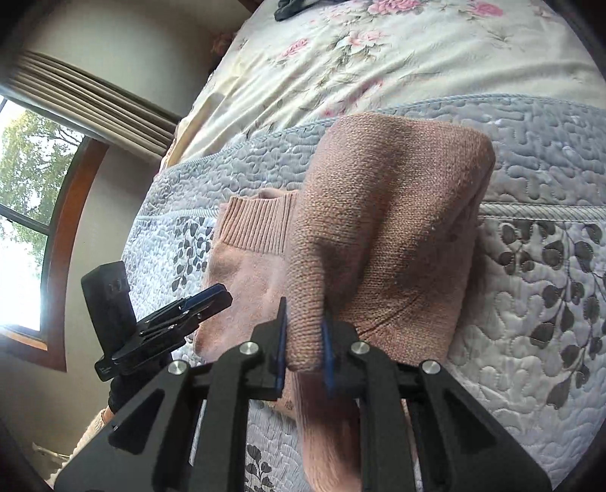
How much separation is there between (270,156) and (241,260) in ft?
0.635

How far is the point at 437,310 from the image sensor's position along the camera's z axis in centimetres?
13.0

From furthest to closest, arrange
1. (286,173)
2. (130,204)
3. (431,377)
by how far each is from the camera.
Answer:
(130,204) > (286,173) > (431,377)

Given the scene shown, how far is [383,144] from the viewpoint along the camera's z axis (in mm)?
104

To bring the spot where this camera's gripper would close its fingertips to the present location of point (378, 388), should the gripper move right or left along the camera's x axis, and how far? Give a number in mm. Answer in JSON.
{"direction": "right", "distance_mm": 21}

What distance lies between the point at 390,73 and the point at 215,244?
401 mm

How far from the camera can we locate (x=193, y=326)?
19.5 centimetres

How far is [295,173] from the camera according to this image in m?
0.347

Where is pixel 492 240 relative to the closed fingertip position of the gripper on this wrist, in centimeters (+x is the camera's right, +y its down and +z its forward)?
(17.3, -4.3, 3.4)

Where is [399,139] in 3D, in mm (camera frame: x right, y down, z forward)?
(51, -58, 107)

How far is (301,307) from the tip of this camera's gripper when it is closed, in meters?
0.027

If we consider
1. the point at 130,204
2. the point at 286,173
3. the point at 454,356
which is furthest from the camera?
the point at 130,204

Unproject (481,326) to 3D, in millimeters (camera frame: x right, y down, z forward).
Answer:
(154, 68, 149)

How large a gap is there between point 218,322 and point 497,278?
1.170 ft

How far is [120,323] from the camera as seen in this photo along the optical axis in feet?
0.554

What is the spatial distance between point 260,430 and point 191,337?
0.204 meters

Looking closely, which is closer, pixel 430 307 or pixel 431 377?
pixel 431 377

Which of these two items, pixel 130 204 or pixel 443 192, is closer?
pixel 443 192

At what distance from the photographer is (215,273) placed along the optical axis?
327 millimetres

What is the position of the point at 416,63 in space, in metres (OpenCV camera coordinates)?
(0.184, -0.303, 0.256)

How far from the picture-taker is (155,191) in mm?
628

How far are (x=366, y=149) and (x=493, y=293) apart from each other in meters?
0.169

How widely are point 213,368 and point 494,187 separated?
0.871ft

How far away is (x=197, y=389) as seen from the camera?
6.2 cm

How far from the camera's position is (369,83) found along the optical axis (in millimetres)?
304

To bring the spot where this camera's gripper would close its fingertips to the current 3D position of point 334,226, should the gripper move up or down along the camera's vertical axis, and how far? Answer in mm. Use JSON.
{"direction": "up", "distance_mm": 47}
